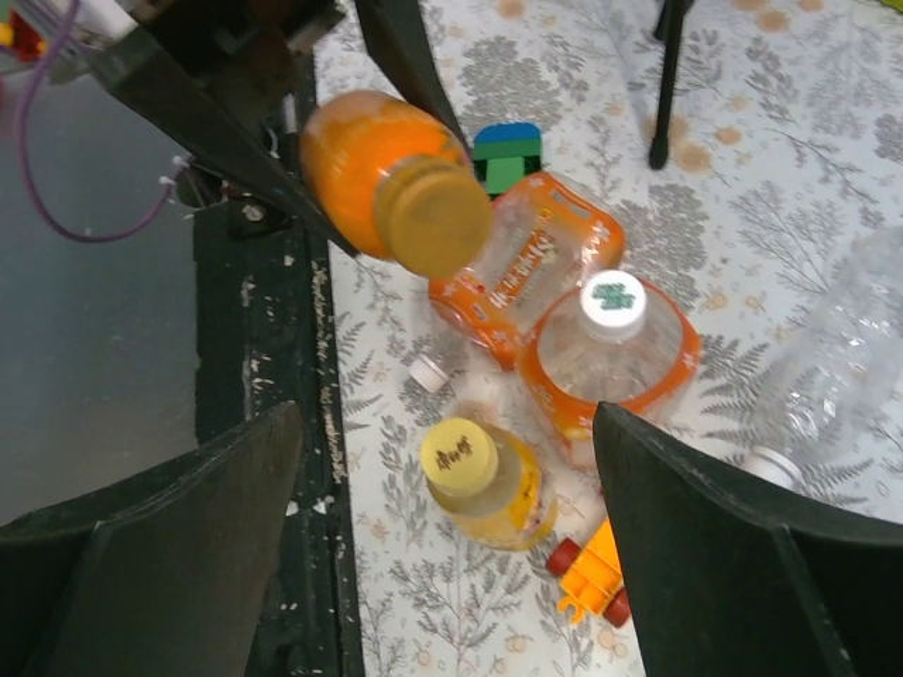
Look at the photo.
- Straight-line check: does the yellow cap near (459,454) lie more than 40 mm from the fingertips?
- yes
- Going by the image alone, is the yellow cap near (459,454) on the right or the left of the white cap near (613,295)?
- left
- To end up at the orange bottle near (390,175), should the white cap near (613,295) be nudged left or right?
- left
- Would moving right or moving left take the gripper toward the yellow bottle near (487,480)?
- right
- Will moving the gripper forward by 44 mm overshoot the yellow bottle near (487,480) at the fingertips?
- yes
- After the gripper moves 200 mm in its pointing direction, are the fingertips beyond the point level with the white cap near (613,295)?
- yes
- Using the yellow cap near (459,454) as the origin, is the orange bottle near (390,175) up or down along the image's vertical axis?
- up
